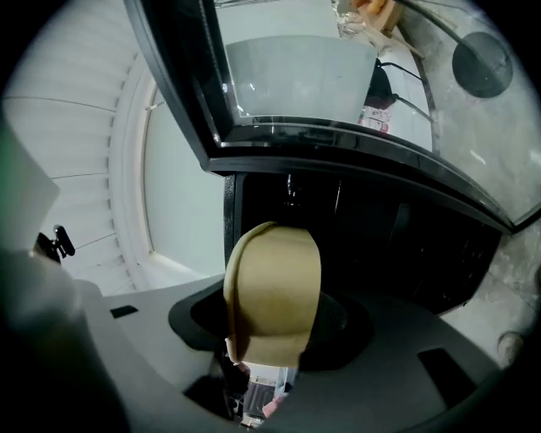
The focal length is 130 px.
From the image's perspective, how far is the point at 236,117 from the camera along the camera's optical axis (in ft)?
0.30

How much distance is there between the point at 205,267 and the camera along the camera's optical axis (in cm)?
111.1

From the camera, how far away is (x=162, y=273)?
102.3cm

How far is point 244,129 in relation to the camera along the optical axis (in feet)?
0.33

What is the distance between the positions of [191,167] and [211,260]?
827mm

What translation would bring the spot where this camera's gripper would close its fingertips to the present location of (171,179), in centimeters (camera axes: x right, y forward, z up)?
(-90.3, 86.4, 35.7)

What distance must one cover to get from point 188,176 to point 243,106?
1092 mm

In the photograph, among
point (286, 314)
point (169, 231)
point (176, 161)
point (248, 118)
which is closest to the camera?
point (286, 314)

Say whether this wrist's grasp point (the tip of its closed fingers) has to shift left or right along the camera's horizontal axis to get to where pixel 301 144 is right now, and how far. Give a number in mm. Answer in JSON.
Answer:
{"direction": "right", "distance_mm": 33}

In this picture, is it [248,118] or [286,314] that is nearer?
[286,314]

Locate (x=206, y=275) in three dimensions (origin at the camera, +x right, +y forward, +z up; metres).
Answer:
(-0.651, 1.135, -0.628)

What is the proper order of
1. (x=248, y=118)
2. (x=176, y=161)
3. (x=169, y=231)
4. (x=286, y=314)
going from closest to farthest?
(x=286, y=314) < (x=248, y=118) < (x=176, y=161) < (x=169, y=231)

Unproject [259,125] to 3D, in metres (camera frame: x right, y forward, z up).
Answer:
(-0.010, 0.097, 0.075)

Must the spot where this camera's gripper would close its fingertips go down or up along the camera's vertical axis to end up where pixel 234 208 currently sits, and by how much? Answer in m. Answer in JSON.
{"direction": "up", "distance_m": 0.060}

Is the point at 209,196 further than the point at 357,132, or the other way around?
the point at 209,196

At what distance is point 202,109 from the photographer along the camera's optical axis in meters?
0.08

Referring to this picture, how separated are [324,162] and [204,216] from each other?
105.9 cm

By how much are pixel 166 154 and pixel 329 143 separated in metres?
1.41

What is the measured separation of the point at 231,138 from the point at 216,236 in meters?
1.02

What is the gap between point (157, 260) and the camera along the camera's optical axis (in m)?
1.16

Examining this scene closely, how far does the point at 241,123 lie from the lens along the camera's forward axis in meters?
0.10

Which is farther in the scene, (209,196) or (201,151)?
(209,196)

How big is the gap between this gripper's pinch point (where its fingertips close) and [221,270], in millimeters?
1171

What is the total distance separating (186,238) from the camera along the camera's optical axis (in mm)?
1074

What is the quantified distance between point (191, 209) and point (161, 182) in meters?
0.46

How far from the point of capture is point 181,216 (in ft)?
3.38

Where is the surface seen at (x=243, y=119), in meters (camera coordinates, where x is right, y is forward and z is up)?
(-0.023, 0.094, 0.080)
